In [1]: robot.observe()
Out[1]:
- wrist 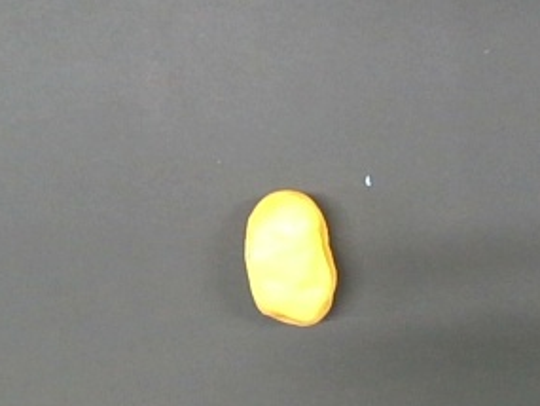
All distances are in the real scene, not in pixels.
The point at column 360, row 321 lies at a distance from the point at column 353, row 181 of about 0.103 m.
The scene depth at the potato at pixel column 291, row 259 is 0.485 m.
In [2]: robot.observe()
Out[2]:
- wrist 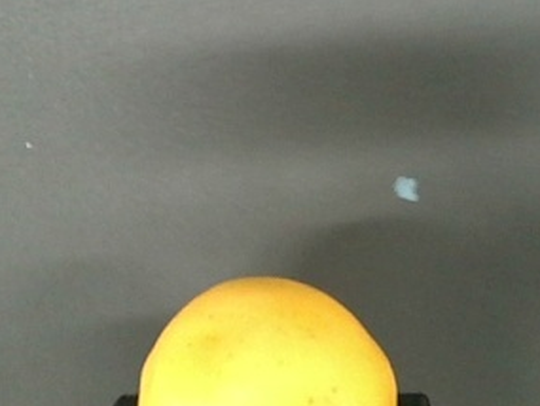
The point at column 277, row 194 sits 0.206 m from the camera.
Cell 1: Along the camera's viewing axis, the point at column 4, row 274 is 0.552 m out.
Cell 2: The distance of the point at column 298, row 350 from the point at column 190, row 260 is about 0.081 m.
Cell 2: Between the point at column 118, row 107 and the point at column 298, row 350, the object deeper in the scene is the point at column 118, row 107.
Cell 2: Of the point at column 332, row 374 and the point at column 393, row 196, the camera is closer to the point at column 332, row 374.
